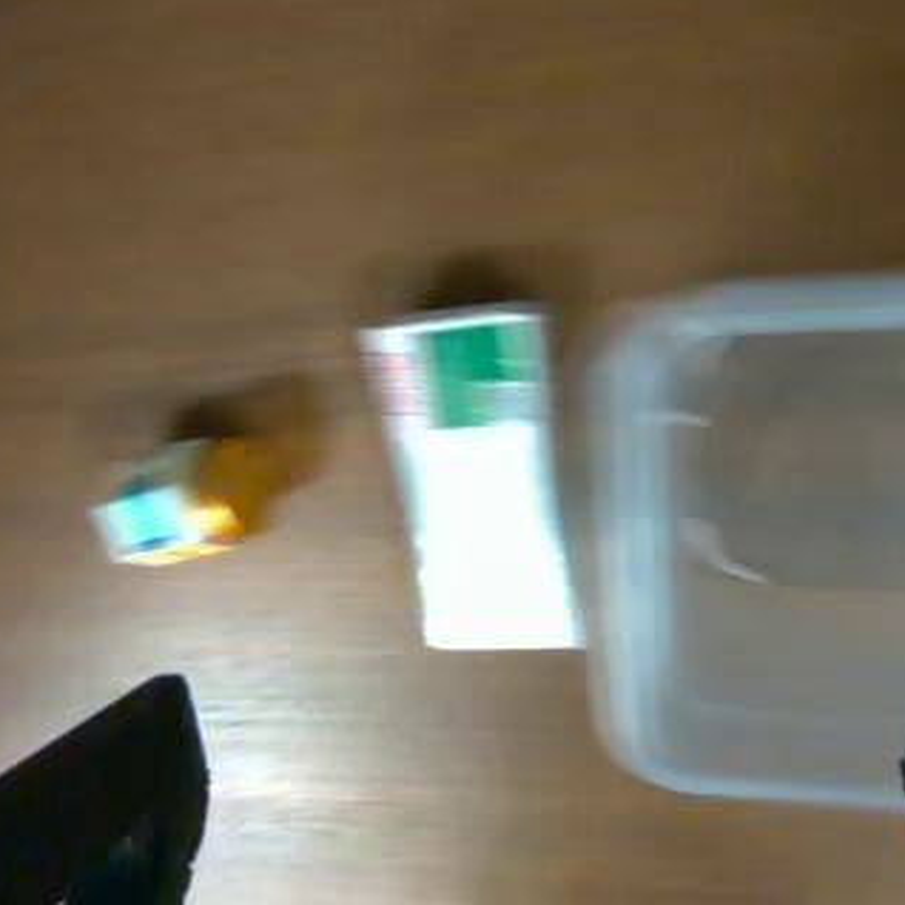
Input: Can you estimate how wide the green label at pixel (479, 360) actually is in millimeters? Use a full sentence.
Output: Side to side, the width of the green label at pixel (479, 360) is about 36 millimetres.
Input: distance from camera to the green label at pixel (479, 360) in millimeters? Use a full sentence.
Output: The camera's distance to the green label at pixel (479, 360) comes out to 301 millimetres.
